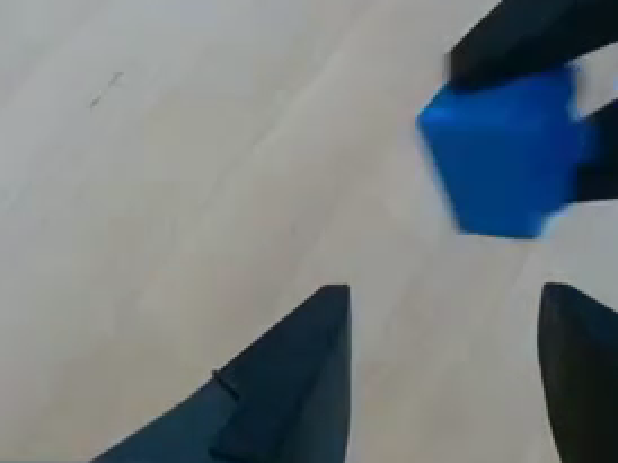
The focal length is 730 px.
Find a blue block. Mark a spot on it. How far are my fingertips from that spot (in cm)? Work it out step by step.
Where the fingertips would meet: at (435, 325), depth: about 11.0 cm
Blue block: at (508, 136), depth: about 14.6 cm
Forward = object depth - fingertip depth = 14.6 - 11.0 = 3.6 cm
Right of the fingertips: about 1.8 cm
Down from the fingertips: about -3.1 cm
Straight-line distance = sqrt(forward^2 + right^2 + down^2) = sqrt(3.6^2 + 1.8^2 + (-3.1)^2) = 5.1 cm
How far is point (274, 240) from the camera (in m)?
0.332
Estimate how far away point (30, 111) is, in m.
0.304
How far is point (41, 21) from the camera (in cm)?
31.6
